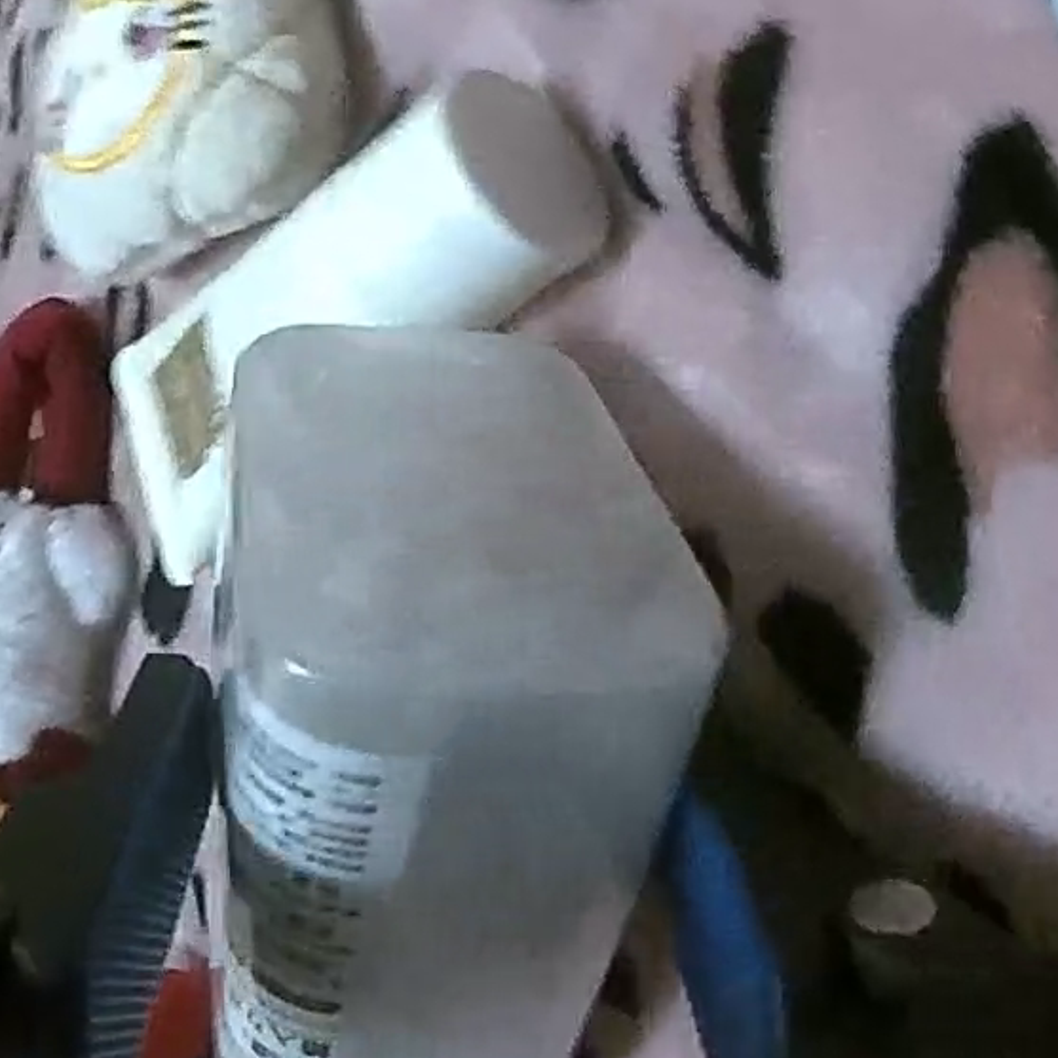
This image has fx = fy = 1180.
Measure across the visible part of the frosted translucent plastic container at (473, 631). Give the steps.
Physical span ≈ 3.5 cm
Opposite edges: (227, 744), (688, 750)
Apparent span = √((688 - 227)² + (750 - 744)²) = 461 px
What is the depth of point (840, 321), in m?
0.10
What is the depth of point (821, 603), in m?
0.10
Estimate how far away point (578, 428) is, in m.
0.11
